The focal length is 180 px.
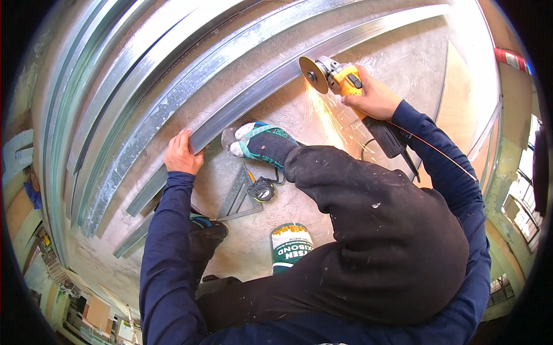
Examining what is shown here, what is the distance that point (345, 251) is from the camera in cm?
19.9

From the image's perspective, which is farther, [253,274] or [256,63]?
[253,274]

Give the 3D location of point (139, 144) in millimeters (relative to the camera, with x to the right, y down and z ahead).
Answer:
(-386, -78, 392)

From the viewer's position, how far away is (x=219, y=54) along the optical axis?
0.329m

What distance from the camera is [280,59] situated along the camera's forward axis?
395mm

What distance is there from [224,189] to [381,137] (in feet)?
1.555

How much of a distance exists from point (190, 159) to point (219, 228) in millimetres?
267

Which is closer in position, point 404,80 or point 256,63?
point 256,63

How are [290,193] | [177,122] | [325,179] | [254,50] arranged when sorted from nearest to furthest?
1. [325,179]
2. [254,50]
3. [177,122]
4. [290,193]

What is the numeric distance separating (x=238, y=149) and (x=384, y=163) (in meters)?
0.528

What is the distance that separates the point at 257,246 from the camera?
0.707 metres

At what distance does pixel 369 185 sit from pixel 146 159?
59.9 centimetres

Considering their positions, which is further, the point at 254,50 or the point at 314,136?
the point at 314,136

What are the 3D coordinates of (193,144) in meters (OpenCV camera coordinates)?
(-0.212, -0.069, 0.426)

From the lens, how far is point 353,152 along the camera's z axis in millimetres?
548

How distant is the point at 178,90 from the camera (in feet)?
1.148

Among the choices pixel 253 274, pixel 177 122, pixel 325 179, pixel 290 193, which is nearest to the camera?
pixel 325 179

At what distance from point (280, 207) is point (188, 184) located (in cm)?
33.8

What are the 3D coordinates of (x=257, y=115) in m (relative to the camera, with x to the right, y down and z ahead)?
(-0.049, -0.152, 0.464)

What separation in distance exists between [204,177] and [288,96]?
1.145ft

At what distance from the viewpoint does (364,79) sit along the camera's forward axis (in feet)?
0.908

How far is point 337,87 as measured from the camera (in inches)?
12.57

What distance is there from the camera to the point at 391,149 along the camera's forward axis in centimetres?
29.6
